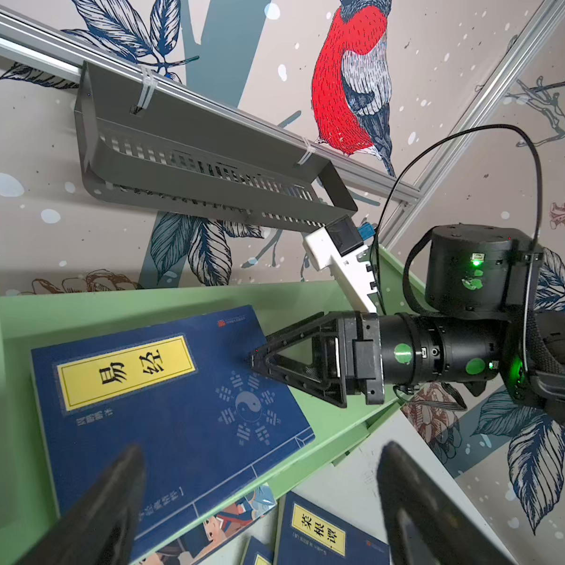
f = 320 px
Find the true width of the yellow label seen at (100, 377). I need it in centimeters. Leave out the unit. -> 3.0
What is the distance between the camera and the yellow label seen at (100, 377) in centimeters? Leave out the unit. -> 21.8
